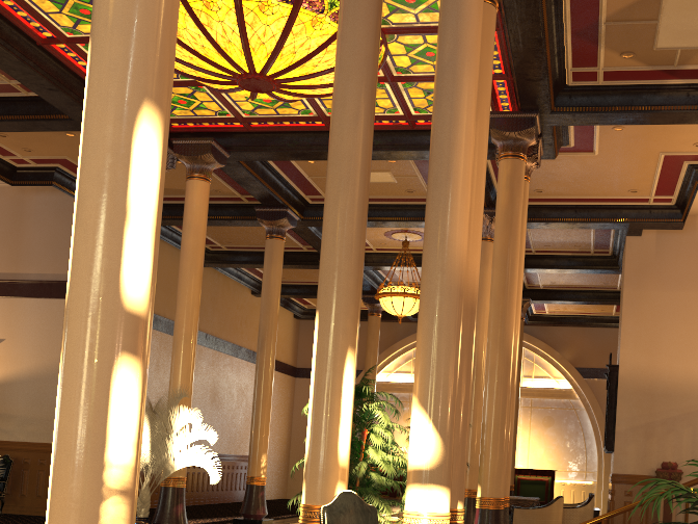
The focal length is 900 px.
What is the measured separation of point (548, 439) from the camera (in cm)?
2741

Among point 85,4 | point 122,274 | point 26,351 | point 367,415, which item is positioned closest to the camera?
point 122,274

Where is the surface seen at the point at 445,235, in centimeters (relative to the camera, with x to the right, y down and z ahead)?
(73, -20, 702)

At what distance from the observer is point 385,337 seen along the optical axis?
1167 inches

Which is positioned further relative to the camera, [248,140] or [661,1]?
[248,140]

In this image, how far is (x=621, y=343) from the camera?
1684cm

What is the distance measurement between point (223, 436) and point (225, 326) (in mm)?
2929

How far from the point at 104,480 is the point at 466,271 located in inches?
184

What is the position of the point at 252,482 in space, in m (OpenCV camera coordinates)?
(-1.72, 4.01, 16.29)

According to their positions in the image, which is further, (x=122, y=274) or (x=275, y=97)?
(x=275, y=97)

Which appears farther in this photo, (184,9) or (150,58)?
(184,9)

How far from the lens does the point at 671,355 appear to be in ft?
54.3

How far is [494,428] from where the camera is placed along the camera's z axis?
36.9 feet

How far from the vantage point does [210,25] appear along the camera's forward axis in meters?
10.3

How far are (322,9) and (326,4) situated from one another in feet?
0.23

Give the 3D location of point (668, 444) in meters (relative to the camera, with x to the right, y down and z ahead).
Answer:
(6.01, 3.35, 16.18)

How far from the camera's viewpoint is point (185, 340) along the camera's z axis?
1355cm

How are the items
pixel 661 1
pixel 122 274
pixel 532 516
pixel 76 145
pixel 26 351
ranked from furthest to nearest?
pixel 26 351 → pixel 76 145 → pixel 532 516 → pixel 661 1 → pixel 122 274

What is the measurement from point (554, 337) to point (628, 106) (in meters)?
17.3

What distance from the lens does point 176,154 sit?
14128 mm

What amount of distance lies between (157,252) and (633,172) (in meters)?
12.1

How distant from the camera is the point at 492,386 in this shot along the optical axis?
37.4 ft

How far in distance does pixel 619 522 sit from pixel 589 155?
6.86m
